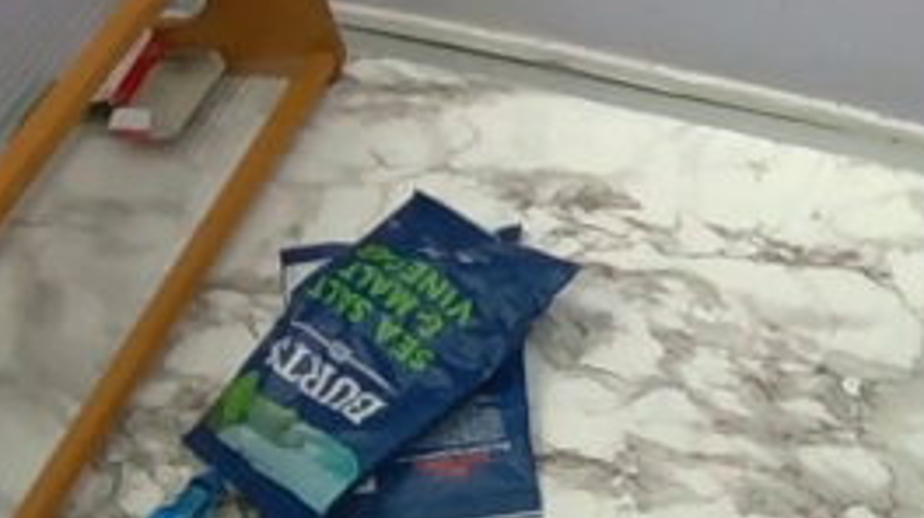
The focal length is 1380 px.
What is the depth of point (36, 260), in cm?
84.4
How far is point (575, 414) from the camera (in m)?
0.672
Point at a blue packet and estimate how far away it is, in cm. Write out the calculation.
Location: (397, 327)
Opposite edges: (236, 484), (494, 237)
Span in the image = √((494 - 236)² + (484 - 237)²) = 357 px
Physical span ≈ 17.9 cm
Depth = focal length · physical span / span in the image = 1380 · 17.9 / 357 = 69.2 cm
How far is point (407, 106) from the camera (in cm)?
85.8
